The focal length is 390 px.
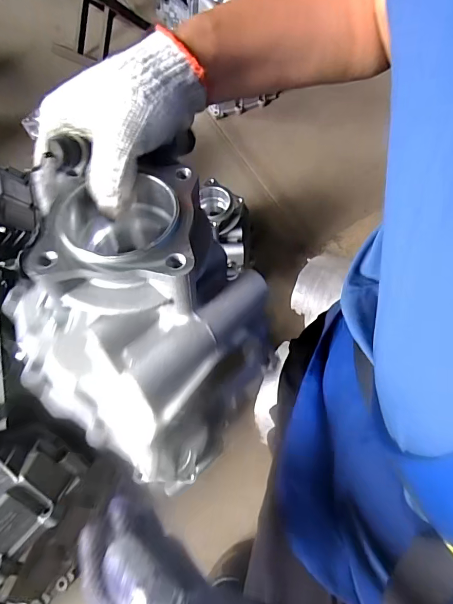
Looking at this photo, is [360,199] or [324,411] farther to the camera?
[360,199]

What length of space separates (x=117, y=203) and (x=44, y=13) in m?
1.473

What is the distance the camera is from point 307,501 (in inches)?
13.19

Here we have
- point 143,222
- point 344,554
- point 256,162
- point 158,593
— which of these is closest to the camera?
point 158,593

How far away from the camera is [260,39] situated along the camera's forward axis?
0.247 m

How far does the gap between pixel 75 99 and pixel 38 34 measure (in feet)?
4.456

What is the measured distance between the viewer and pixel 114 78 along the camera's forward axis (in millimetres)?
220

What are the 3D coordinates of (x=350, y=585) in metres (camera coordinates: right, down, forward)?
(0.099, 0.226, 0.326)

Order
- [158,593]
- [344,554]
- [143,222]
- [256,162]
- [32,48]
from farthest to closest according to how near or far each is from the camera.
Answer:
[32,48], [256,162], [344,554], [143,222], [158,593]

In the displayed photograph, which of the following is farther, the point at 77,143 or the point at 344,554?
the point at 344,554

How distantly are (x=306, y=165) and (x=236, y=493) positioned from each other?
33.46 inches

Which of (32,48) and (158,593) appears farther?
(32,48)

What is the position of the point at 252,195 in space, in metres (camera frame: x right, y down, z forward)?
(0.075, -0.308, 1.087)

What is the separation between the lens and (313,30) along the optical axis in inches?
10.62

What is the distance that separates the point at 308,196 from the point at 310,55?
0.856 metres

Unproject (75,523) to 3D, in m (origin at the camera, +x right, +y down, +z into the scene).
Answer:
(-0.248, 0.359, 0.659)

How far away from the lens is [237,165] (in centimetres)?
103.5

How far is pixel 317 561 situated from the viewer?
33.6 centimetres

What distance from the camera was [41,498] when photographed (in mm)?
544

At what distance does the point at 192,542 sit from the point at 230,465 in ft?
0.536

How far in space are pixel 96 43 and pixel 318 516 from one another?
1.422m

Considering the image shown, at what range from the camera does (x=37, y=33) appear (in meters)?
1.220

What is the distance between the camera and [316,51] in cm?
27.4
